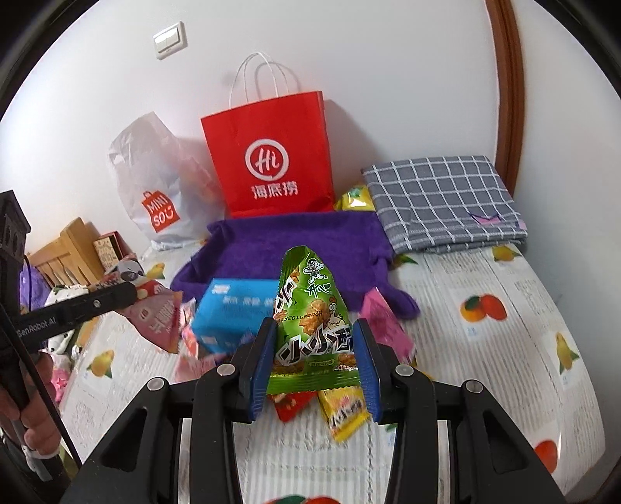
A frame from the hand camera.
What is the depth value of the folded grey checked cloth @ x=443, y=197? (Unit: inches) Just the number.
17
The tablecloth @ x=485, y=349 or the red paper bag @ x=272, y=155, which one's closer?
tablecloth
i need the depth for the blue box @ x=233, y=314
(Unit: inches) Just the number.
10
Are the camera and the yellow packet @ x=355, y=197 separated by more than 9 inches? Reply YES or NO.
YES
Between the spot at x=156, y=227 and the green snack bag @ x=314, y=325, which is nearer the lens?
green snack bag @ x=314, y=325
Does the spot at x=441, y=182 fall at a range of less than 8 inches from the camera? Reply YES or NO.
NO
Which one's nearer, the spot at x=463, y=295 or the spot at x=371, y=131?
spot at x=463, y=295
